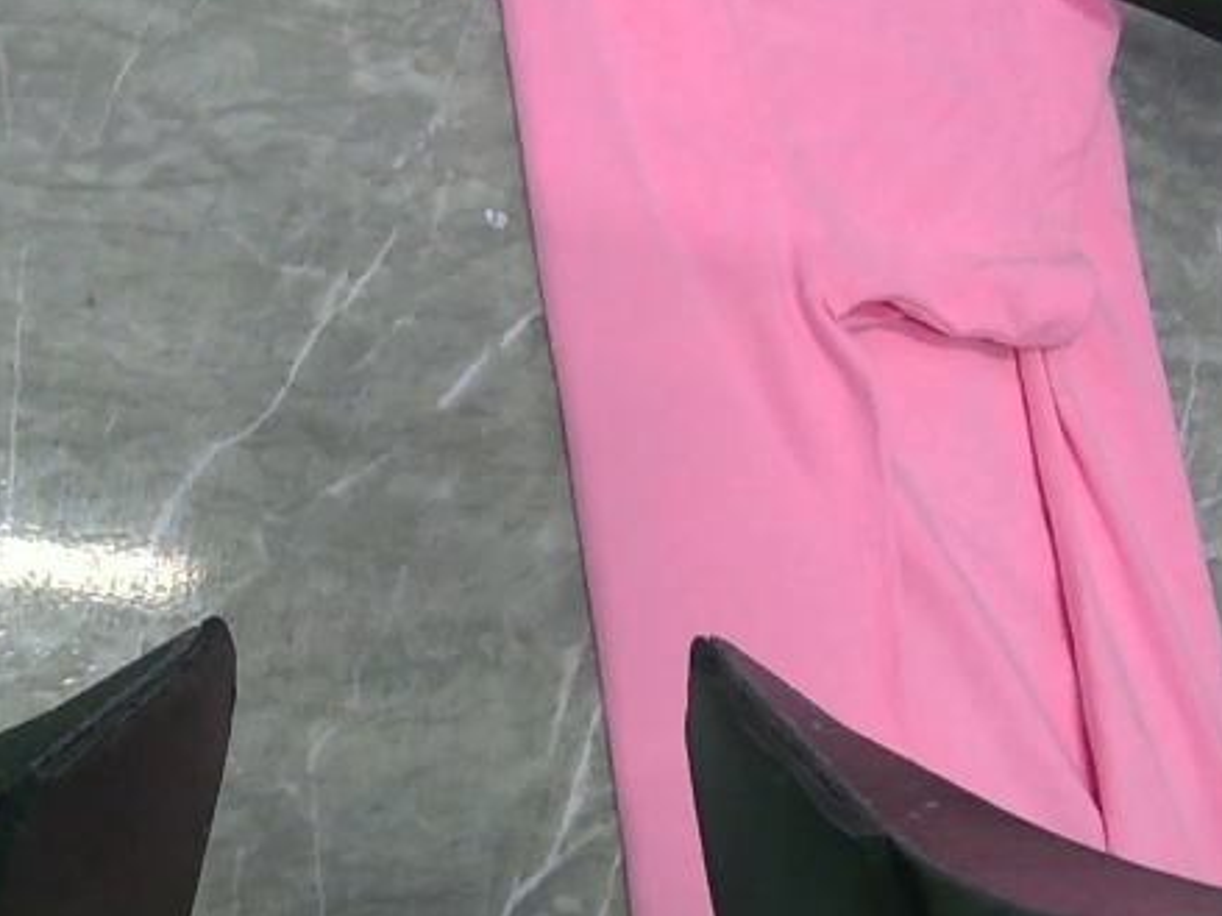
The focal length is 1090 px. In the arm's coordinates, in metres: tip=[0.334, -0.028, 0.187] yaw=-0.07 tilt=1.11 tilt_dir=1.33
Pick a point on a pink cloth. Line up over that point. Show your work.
Pink cloth: at (878, 458)
Going straight down, the gripper lands at: (289, 701)
Offset right in the picture ≈ 0.195 m
Offset up in the picture ≈ 0.088 m
Picture right, in the arm's axes = (cos(yaw), sin(yaw)) = (cos(-0.07), sin(-0.07)) = (0.998, -0.070)
Picture up, in the arm's axes = (-sin(yaw), cos(yaw)) = (0.070, 0.998)
Move = offset right × picture right + offset up × picture up = 0.195 × (0.998, -0.070) + 0.088 × (0.070, 0.998) = (0.201, 0.074) m
Target = tip + move = (0.334, -0.028) + (0.201, 0.074) = (0.535, 0.046) m
Length of the move = √(0.201² + 0.074²) = 0.214 m
Lined up to begin with (within 0.02 m)? 0.214 ≥ 0.02, so no
